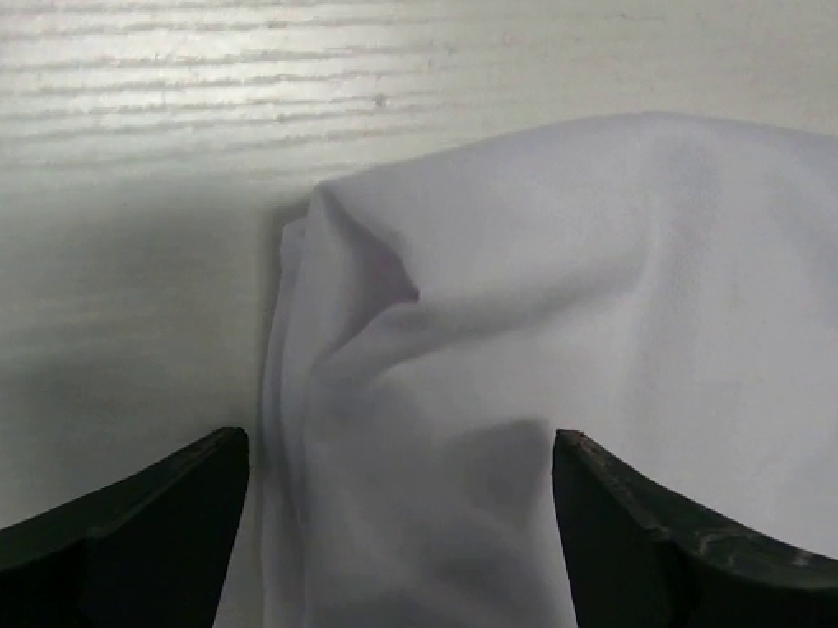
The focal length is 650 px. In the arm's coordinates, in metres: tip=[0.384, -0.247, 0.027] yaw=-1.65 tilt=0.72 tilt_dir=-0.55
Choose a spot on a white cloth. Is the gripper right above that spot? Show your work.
White cloth: at (721, 299)
Spot straight below the gripper: (395, 443)
Offset right in the image ≈ 0.099 m
Offset up in the image ≈ 0.027 m
Image right, in the arm's axes = (cos(yaw), sin(yaw)) = (cos(-1.65), sin(-1.65)) = (-0.079, -0.997)
Image up, in the arm's axes = (-sin(yaw), cos(yaw)) = (0.997, -0.079)
Move = offset right * image right + offset up * image up = 0.099 * (-0.079, -0.997) + 0.027 * (0.997, -0.079) = (0.019, -0.101) m
New position = tip + move = (0.384, -0.247) + (0.019, -0.101) = (0.403, -0.348) m
Length of the move = sqrt(0.019^2 + (-0.101)^2) = 0.103 m
Lined up (within 0.02 m)? 0.103 >= 0.02, so no
